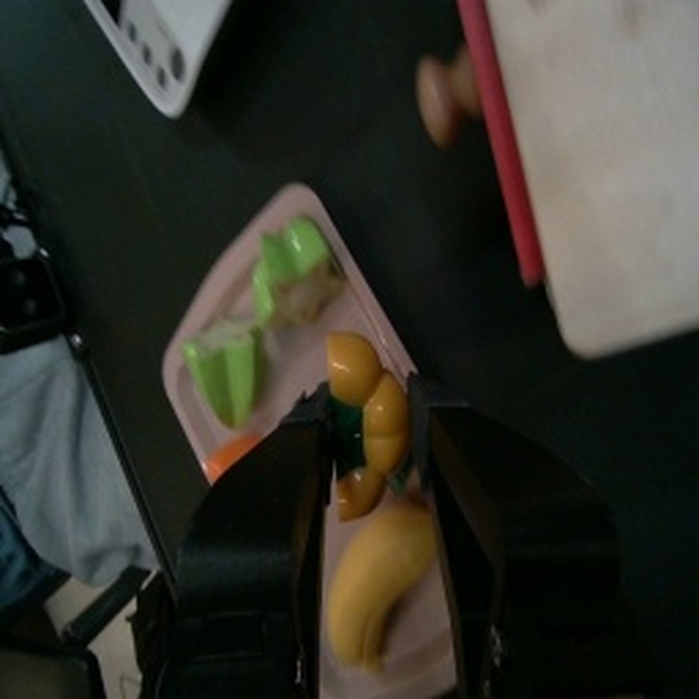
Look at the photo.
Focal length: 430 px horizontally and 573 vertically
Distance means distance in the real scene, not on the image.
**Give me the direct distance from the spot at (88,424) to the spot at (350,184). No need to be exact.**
46 centimetres

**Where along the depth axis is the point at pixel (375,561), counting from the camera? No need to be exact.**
22 centimetres

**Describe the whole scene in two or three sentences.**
A black two-fingered gripper holds a lobed orange-yellow and green toy piece above a pink tray on a dark table. The tray also holds two bright green pieces with pale cut faces, a yellow banana and something orange partly hidden by the gripper. A pale board with a red edge and a wooden knob are at the upper right, a white object with dark round holes is at the upper left, and light blue fabric shows at the left edge.

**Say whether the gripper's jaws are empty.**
No, they're holding something.

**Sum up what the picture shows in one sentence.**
A black gripper grasps an orange-yellow and green toy piece over a pink tray of toy food on a dark table.

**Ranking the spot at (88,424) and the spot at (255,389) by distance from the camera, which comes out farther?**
The spot at (88,424)

